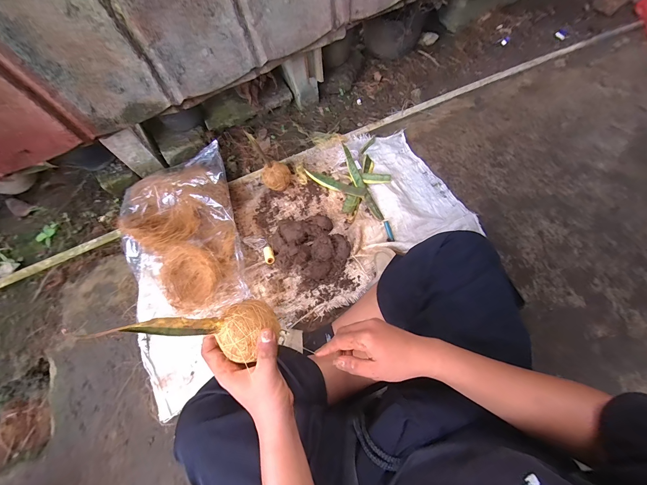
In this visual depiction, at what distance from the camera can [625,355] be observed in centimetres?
67.1

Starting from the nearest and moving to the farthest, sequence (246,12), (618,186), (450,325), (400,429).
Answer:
(400,429) → (450,325) → (246,12) → (618,186)

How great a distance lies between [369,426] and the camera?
1.399ft

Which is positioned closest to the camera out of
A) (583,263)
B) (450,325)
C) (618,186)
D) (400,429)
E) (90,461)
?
(400,429)

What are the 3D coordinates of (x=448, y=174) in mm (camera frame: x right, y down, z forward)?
(380, -206, 844)

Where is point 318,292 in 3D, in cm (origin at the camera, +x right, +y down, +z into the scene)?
(-1.3, 13.2, 72.9)

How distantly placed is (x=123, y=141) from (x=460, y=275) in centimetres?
84.9

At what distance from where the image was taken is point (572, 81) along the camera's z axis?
0.922m

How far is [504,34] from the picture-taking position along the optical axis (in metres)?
0.950

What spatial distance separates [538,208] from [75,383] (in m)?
1.310

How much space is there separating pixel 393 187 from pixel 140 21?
0.662 m

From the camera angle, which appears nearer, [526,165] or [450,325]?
[450,325]

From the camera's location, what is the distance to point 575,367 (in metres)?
0.656

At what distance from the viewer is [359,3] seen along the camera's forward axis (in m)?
0.621

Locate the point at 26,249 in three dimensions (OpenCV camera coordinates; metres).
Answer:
(-0.860, 0.019, 0.803)

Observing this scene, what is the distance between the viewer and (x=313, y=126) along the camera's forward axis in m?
0.913

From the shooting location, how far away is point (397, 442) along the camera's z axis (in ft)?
1.292

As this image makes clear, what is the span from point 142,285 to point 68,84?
458 mm

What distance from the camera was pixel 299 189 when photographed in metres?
0.838

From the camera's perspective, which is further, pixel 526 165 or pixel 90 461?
pixel 526 165

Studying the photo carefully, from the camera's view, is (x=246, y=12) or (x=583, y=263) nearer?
(x=246, y=12)

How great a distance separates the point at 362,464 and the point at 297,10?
32.81 inches

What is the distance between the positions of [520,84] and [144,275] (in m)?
1.334
